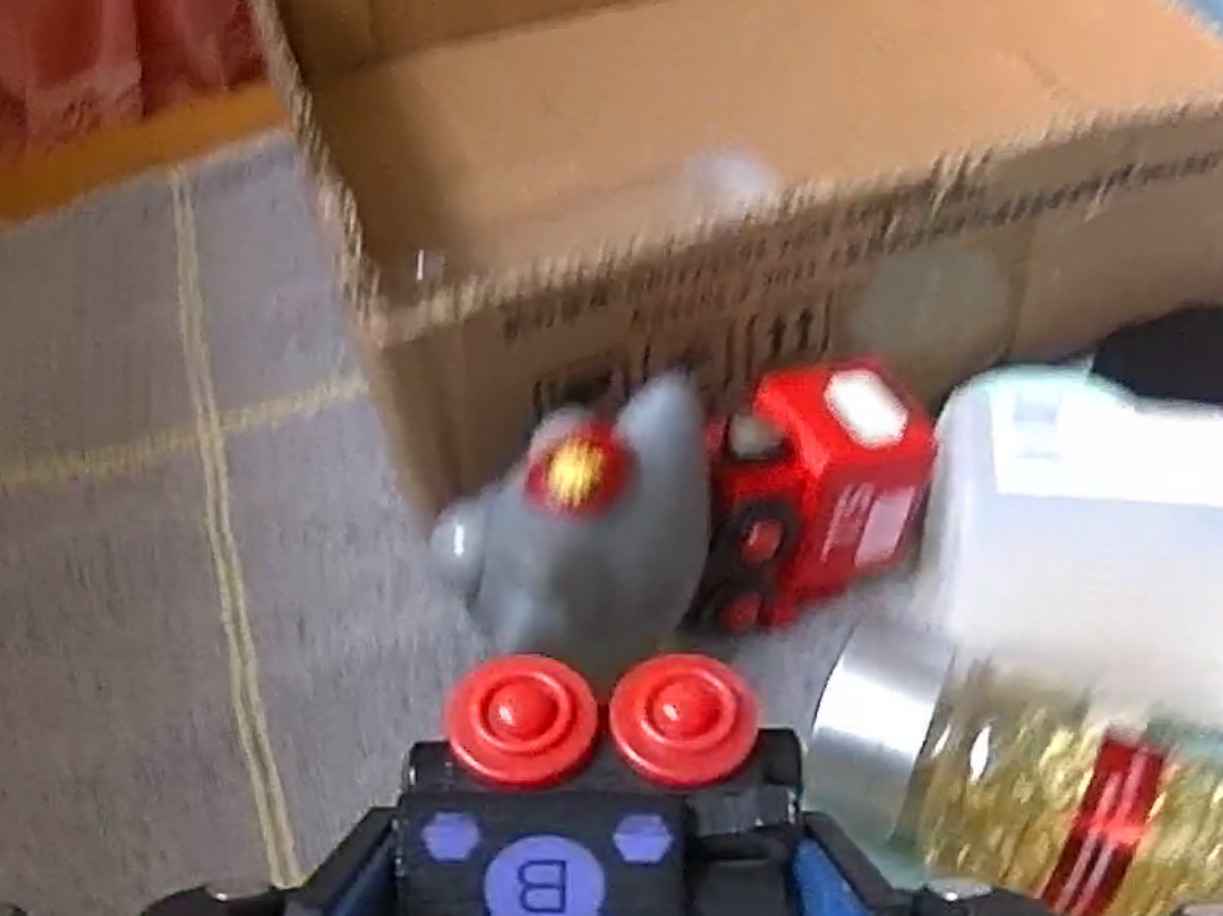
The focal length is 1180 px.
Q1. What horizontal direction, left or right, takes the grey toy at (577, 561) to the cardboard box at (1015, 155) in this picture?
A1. Right.

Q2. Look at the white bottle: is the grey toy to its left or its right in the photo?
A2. Left.

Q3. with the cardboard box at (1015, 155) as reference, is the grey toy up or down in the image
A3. Down.

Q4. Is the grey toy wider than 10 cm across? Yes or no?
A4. No.

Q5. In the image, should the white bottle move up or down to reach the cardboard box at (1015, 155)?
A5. Up.

